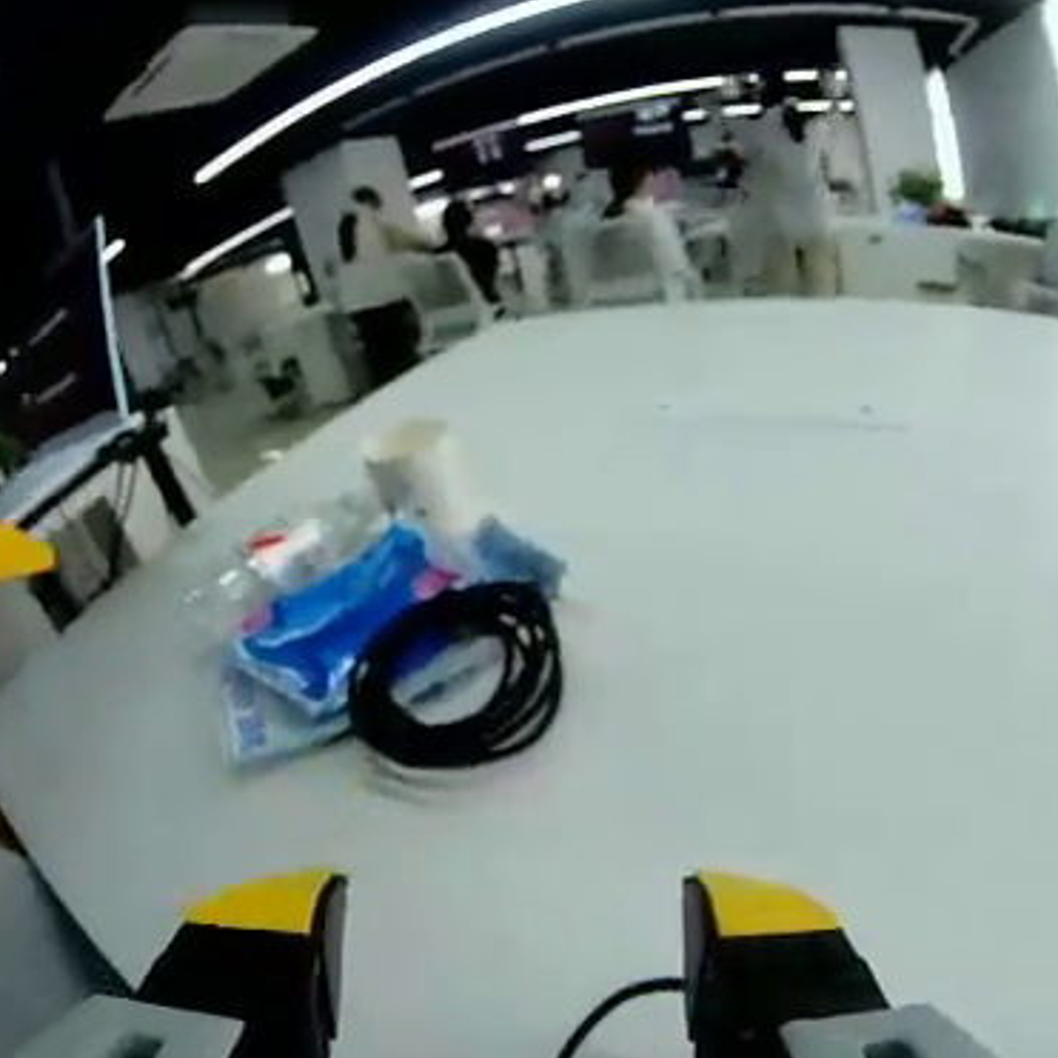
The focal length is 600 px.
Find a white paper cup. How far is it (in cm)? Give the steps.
Location: (417, 466)
Endpoints: (381, 500), (466, 466)
Span in pixels = sqrt((466 - 381)**2 + (500 - 466)**2) = 92 px
True span ~ 6.2 cm
Depth = focal length * true span / span in pixels = 600 * 6.2 / 92 = 40.4 cm
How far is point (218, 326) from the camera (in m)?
4.558
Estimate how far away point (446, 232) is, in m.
2.736
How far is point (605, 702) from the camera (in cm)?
27.5
